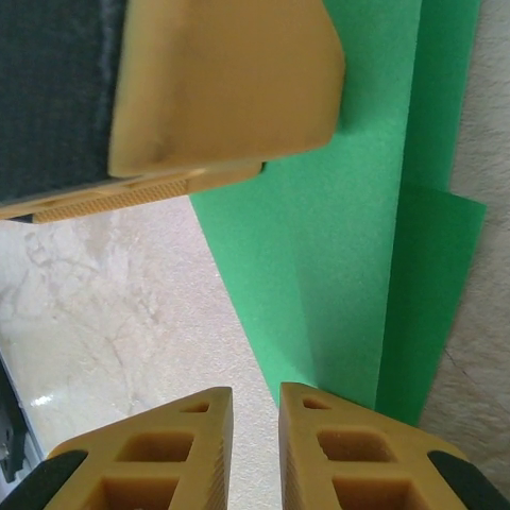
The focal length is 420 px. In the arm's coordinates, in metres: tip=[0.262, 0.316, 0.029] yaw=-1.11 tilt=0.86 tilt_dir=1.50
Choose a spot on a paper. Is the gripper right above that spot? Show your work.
Paper: pixel (342, 266)
Where the gripper would land: (305, 383)
Error right in the image: about 0.013 m
Error up in the image: about 0.030 m
Image right, in the arm's axes = (cos(yaw), sin(yaw)) = (cos(-1.11), sin(-1.11)) = (0.445, -0.896)
Image up, in the arm's axes = (-sin(yaw), cos(yaw)) = (0.896, 0.445)
Move = error right * image right + error up * image up = 0.013 * (0.445, -0.896) + 0.030 * (0.896, 0.445) = (0.033, 0.002) m
Goal = tip + move = (0.262, 0.316) + (0.033, 0.002) = (0.295, 0.318) m
Distance to move = sqrt(0.033^2 + 0.002^2) = 0.033 m
Lined up (within 0.02 m)? 0.033 >= 0.02, so no
